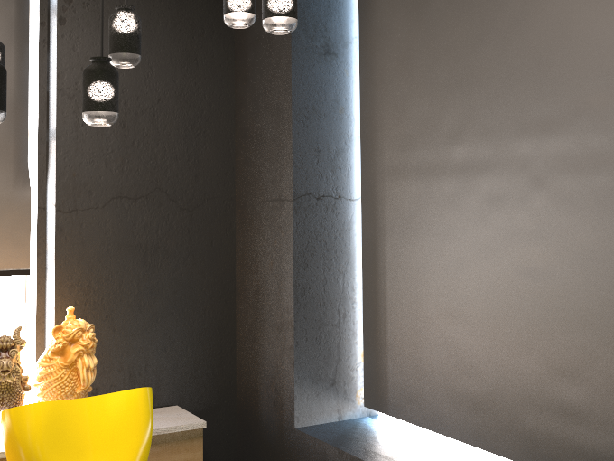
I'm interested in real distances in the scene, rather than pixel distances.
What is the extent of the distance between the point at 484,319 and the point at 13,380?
2226 mm

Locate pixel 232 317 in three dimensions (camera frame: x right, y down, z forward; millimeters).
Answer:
(-456, 527, 4908)

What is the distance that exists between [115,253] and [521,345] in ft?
7.37

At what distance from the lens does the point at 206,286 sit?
4.81m

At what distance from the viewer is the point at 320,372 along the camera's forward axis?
14.6 feet

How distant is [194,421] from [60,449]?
1161 mm

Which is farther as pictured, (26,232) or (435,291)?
(26,232)

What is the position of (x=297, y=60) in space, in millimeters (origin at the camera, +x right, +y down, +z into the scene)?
(-51, -931, 4318)

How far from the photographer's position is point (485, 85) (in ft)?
12.1

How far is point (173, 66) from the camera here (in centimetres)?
466

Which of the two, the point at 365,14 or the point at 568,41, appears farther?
the point at 365,14

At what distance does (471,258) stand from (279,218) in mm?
1142

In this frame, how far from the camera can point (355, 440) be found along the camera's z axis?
4144 mm

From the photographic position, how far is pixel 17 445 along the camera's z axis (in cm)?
321

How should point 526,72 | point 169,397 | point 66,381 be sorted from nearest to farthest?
point 526,72, point 66,381, point 169,397

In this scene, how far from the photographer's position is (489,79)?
3650 mm

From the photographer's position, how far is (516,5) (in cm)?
350

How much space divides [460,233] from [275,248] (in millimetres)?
1108

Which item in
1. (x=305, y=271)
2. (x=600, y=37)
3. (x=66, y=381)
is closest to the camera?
(x=600, y=37)

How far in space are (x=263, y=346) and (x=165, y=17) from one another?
201cm

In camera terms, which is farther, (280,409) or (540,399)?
(280,409)

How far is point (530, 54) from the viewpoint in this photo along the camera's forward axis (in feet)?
11.3

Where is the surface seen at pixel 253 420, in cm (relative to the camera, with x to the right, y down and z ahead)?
(-32, 110, 476)
